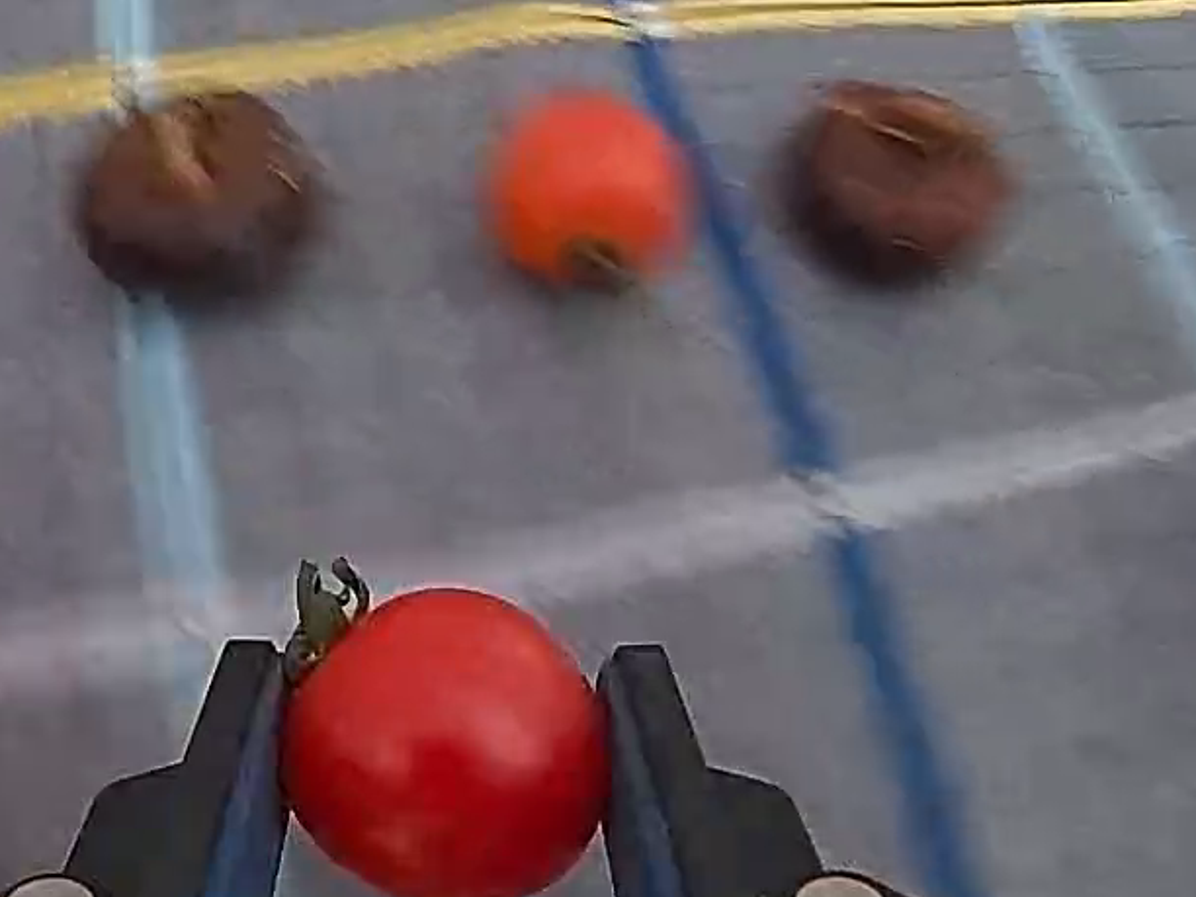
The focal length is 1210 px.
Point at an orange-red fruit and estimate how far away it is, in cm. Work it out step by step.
Location: (591, 198)
Endpoints: (487, 187), (690, 187)
Size in the image = 690 - 487 = 203 px
Real size ≈ 3.4 cm
Distance = focal length * real size / size in the image = 1210 * 3.4 / 203 = 20.3 cm
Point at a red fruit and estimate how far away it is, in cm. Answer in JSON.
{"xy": [438, 743], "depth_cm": 9.7}
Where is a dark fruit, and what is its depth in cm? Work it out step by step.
Location: (200, 198)
Endpoints: (81, 194), (319, 194)
Size in the image = 319 - 81 = 238 px
Real size ≈ 3.9 cm
Distance = focal length * real size / size in the image = 1210 * 3.9 / 238 = 19.8 cm
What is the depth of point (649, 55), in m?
0.239
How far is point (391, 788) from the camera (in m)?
0.097
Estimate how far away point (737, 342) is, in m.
0.207
